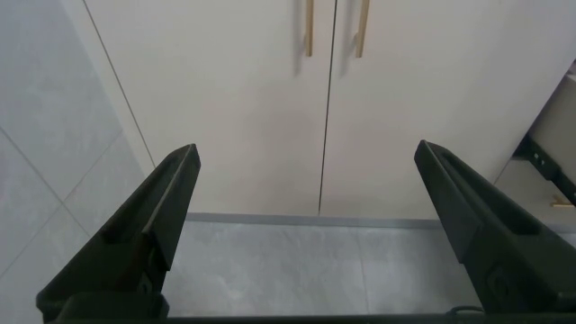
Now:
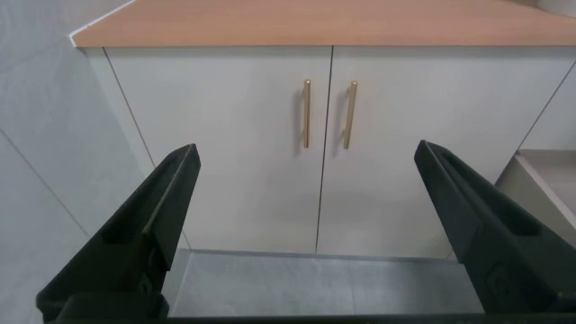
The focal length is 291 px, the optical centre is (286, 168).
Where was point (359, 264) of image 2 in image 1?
[368, 232]
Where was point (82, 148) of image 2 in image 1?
[19, 39]
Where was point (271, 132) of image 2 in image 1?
[265, 39]
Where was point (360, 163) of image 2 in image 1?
[374, 84]
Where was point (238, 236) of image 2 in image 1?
[228, 193]
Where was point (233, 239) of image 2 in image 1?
[223, 198]
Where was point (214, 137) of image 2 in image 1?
[196, 48]
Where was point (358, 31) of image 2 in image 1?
out of view
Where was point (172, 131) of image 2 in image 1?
[144, 41]
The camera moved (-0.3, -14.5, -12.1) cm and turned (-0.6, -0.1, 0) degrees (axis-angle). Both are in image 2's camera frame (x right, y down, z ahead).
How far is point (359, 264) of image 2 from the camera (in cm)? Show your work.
Match in image 1: (368, 232)
Lens distortion: small
Corrected for the turn = (368, 232) rotated by (0.6, 0.1, 0) degrees = (368, 229)
Disparity in y = 229 − 264 = -35 px
Pixels from centre = 229 − 168 = 61 px
Depth = (focal length × move down − pixels from centre × move ahead) ÷ disparity = (291 × (-14.5) − 61 × (-12.1)) ÷ (-35) = (-4219.5 − (-738.1)) ÷ (-35) = -3481.4 ÷ (-35) = 99.5 cm
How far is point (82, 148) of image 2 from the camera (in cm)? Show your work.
Match in image 1: (19, 39)
Lens distortion: too large to triangulate
Depth by eye ≈ 50.7 cm
